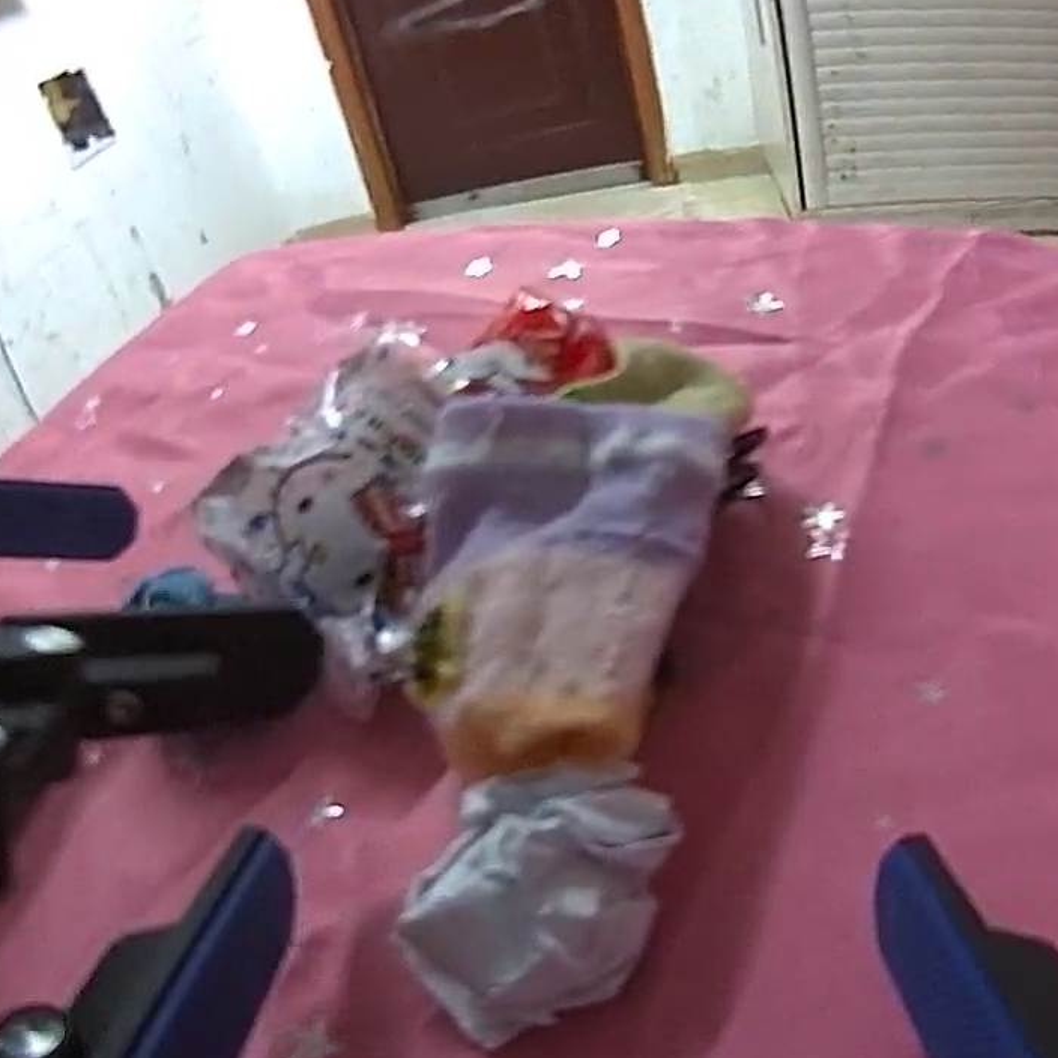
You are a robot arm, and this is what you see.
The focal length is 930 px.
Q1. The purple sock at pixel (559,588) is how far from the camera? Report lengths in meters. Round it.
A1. I'd estimate 0.15 m.

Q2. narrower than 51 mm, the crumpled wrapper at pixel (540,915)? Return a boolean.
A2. true

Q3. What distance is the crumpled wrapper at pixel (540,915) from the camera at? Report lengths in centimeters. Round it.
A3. About 12 cm from the camera.

